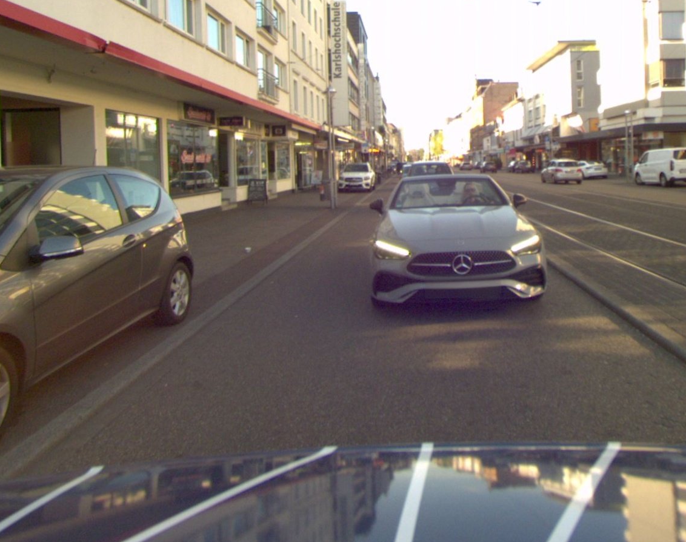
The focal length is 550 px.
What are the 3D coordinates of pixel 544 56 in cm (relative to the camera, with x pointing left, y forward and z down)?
(-2551, 6316, -2664)

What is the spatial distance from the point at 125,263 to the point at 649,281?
19.6ft

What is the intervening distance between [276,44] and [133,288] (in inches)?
889

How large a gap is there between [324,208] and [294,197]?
701 cm

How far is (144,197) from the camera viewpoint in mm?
5749

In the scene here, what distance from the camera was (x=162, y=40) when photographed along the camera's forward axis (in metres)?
14.5

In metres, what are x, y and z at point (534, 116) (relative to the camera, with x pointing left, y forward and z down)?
(-26.23, 69.49, -20.60)

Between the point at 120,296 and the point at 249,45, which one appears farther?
the point at 249,45

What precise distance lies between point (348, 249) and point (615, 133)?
33.9m

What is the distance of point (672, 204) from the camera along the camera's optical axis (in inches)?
668

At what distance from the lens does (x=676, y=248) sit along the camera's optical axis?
28.5 ft

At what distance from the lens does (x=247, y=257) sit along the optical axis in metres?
10.4

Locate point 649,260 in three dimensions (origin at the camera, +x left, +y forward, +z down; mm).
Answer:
(-4629, 7788, -97)

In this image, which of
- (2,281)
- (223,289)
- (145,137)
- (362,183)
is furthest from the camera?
(362,183)

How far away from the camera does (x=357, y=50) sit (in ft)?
209

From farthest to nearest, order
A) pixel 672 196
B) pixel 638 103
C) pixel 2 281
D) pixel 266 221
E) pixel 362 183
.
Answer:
pixel 638 103, pixel 362 183, pixel 672 196, pixel 266 221, pixel 2 281

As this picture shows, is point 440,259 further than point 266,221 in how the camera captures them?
No

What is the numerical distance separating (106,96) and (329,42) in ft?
110

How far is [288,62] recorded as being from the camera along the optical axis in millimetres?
28188

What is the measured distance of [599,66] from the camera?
50918 mm

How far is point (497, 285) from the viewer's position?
526 cm

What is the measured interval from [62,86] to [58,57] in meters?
2.30
